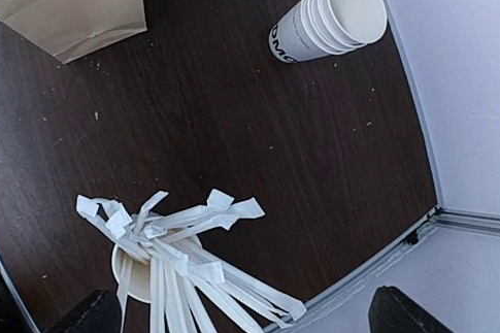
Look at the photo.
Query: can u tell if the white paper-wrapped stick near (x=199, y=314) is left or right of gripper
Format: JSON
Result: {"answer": "left"}
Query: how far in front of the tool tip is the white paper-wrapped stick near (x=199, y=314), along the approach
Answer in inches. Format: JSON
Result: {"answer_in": 4.6}
